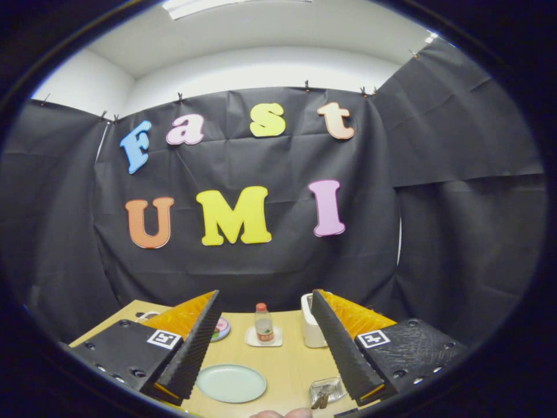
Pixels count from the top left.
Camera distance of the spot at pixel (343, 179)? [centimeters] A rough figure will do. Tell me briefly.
It's roughly 91cm from the lens.
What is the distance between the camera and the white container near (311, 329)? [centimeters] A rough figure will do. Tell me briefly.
It's about 43cm away.
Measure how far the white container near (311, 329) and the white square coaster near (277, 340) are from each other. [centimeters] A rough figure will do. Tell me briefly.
~19cm
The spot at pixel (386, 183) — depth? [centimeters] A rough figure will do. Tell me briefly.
Its depth is about 88cm.
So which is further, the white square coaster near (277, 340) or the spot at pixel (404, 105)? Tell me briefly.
The spot at pixel (404, 105), I'd say.
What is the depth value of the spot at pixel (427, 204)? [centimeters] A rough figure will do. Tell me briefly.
Approximately 62cm.
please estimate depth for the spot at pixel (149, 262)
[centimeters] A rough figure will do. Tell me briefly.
About 82cm.
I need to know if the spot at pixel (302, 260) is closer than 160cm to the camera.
Yep.
